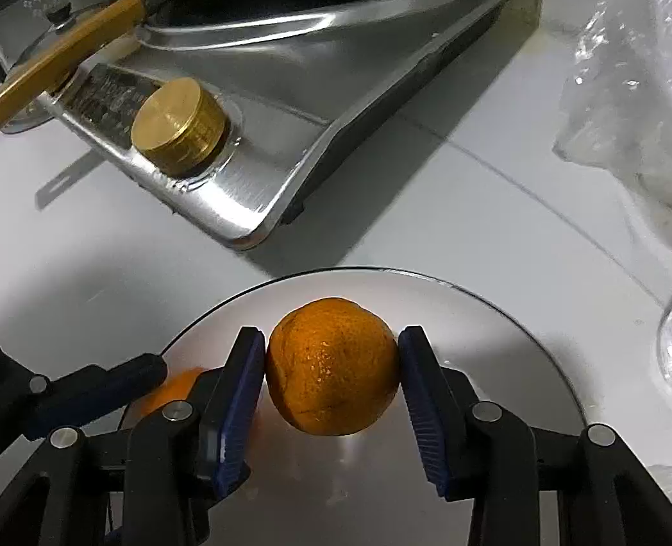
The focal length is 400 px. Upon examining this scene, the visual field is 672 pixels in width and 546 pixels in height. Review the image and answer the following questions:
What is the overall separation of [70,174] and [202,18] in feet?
0.608

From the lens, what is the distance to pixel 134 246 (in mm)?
227

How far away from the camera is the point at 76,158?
0.973 feet

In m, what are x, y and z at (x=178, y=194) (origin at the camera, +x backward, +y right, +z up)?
(-0.154, -0.066, 0.032)

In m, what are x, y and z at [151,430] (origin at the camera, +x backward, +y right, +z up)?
(-0.073, -0.039, -0.035)

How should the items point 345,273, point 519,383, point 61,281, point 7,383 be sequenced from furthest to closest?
1. point 61,281
2. point 345,273
3. point 519,383
4. point 7,383

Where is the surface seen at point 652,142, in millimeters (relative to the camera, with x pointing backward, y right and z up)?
(-168, 188, 71)

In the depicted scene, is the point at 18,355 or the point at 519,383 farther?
the point at 18,355

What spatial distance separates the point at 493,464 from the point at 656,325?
16.7 cm

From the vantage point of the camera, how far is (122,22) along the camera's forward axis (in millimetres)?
206

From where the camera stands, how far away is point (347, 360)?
0.352 ft

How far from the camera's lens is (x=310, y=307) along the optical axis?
12.2 cm

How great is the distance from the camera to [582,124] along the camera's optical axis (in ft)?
0.689

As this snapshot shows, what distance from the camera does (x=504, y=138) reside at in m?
0.242

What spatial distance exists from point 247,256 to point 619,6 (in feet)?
0.841

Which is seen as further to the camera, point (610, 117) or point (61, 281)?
point (61, 281)

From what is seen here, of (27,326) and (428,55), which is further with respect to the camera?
(27,326)

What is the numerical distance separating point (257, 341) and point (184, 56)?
184mm

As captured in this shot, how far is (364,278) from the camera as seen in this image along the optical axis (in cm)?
16.0

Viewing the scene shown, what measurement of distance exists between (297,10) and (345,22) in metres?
0.031

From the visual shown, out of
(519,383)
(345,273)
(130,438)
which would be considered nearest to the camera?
(130,438)

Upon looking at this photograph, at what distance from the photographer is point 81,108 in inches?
8.57

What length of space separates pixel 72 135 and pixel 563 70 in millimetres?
494
